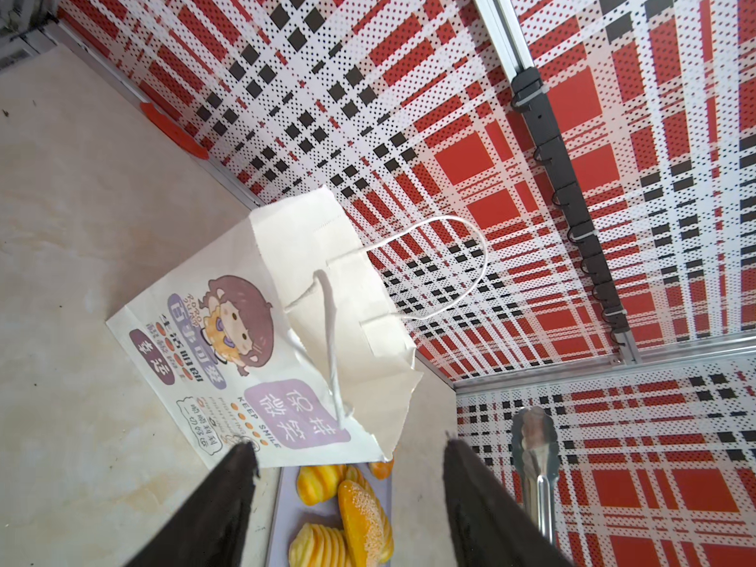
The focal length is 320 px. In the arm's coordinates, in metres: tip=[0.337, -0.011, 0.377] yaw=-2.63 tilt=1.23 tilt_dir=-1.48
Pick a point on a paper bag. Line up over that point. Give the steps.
Paper bag: at (206, 349)
Spot straight below the gripper: (46, 491)
Offset right in the picture ≈ 0.044 m
Offset up in the picture ≈ 0.097 m
Picture right, in the arm's axes = (cos(yaw), sin(yaw)) = (cos(-2.63), sin(-2.63)) = (-0.872, -0.490)
Picture up, in the arm's axes = (-sin(yaw), cos(yaw)) = (0.490, -0.872)
Move = offset right × picture right + offset up × picture up = 0.044 × (-0.872, -0.490) + 0.097 × (0.490, -0.872) = (0.009, -0.106) m
Goal = tip + move = (0.337, -0.011) + (0.009, -0.106) = (0.346, -0.117) m
Distance to move = √(0.009² + (-0.106)²) = 0.106 m
Already lined up (within 0.02 m)? 0.106 ≥ 0.02, so no
